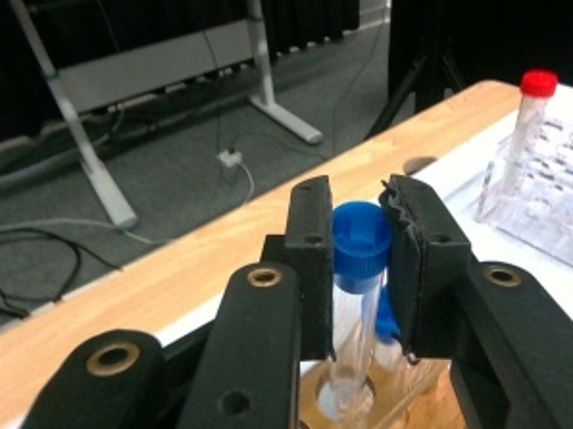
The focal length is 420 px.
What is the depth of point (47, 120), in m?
1.79
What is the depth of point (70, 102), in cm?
134.6
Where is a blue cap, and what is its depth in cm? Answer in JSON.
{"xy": [362, 237], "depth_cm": 9.2}
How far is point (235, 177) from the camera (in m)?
1.48
